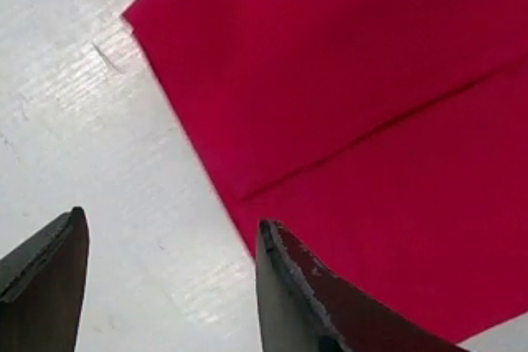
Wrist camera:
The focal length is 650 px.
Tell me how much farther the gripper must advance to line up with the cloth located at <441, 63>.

~12.6 centimeters

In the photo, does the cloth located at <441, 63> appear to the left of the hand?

no

